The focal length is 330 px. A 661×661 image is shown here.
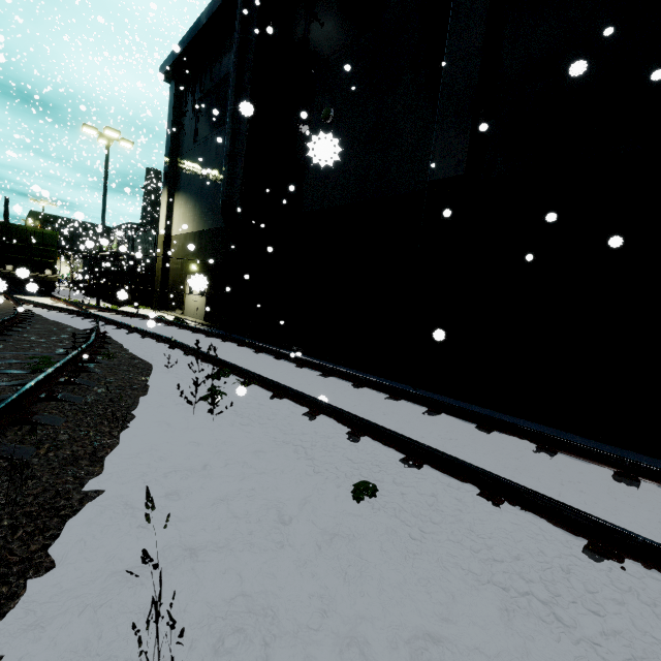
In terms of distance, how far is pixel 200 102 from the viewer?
19.4 m

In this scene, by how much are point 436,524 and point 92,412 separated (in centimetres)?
420

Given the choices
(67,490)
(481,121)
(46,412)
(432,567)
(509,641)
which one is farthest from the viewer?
(481,121)

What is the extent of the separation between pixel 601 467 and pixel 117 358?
28.1 ft

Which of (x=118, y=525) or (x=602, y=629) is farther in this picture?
(x=118, y=525)

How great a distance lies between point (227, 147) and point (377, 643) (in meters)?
14.3

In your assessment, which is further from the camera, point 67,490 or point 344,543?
point 67,490

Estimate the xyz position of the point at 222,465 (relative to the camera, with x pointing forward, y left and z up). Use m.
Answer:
(3.42, 1.12, -1.40)

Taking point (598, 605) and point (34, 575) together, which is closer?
point (34, 575)

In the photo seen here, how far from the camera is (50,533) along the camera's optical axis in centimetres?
225

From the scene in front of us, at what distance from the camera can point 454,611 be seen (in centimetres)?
203

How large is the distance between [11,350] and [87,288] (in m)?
32.2

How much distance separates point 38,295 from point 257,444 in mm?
24691

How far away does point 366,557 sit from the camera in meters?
2.39

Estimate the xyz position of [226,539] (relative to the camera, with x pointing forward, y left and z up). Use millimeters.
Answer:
(2389, 750, -1512)

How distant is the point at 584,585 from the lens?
225 cm

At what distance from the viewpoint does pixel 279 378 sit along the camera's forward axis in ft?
22.6

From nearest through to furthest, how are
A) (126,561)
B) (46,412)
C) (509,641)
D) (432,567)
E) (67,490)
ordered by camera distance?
(509,641) < (126,561) < (432,567) < (67,490) < (46,412)

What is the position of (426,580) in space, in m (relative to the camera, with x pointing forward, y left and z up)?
(2.23, -0.65, -1.69)

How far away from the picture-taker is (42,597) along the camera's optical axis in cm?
182

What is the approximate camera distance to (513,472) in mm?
3814

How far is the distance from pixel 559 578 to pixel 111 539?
313 centimetres

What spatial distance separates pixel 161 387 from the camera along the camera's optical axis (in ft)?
19.0
